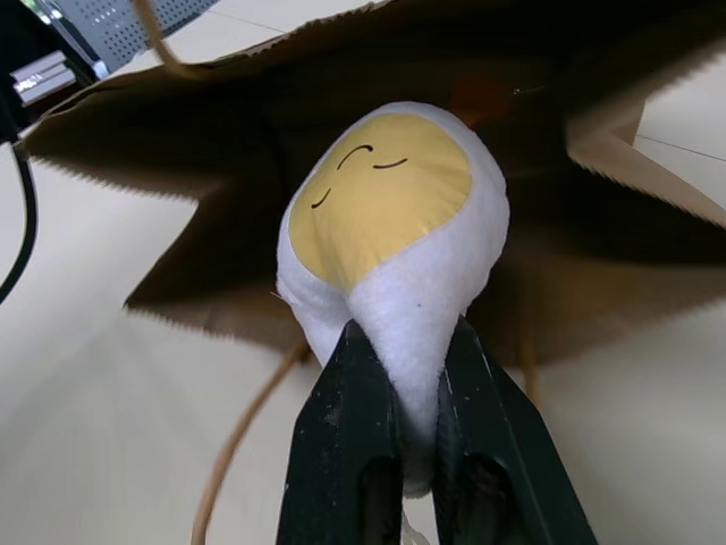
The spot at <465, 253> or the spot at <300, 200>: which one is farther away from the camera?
The spot at <300, 200>.
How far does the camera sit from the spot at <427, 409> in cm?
6.7 centimetres.
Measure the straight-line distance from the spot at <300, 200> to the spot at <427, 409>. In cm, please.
6.7 centimetres.
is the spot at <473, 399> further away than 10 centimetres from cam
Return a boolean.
False
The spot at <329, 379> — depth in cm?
6.8 centimetres.
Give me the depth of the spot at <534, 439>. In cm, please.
6.1 centimetres.
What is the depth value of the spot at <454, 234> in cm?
7.9 centimetres.
